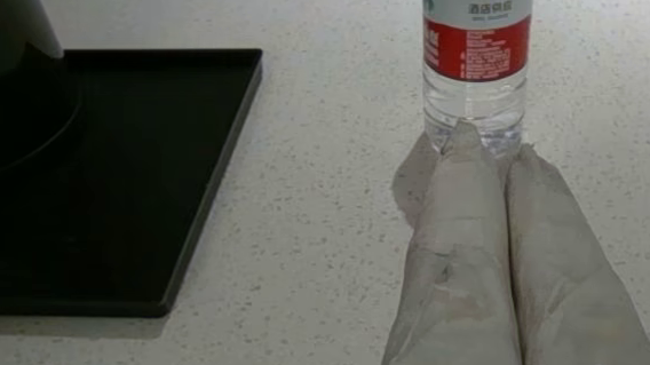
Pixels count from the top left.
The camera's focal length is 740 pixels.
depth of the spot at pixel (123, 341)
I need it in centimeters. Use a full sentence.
Along the camera's viewing axis, the spot at pixel (123, 341) is 39.0 cm out.
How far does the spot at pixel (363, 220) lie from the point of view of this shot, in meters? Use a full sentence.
The spot at pixel (363, 220) is at a depth of 0.436 m.
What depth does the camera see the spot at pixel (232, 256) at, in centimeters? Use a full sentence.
The spot at pixel (232, 256) lies at roughly 42.6 cm from the camera.
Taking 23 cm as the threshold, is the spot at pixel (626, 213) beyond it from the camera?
yes
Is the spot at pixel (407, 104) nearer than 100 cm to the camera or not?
yes
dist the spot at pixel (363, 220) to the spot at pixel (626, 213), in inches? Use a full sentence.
The segment joining the spot at pixel (363, 220) and the spot at pixel (626, 213) has a length of 6.1 in.
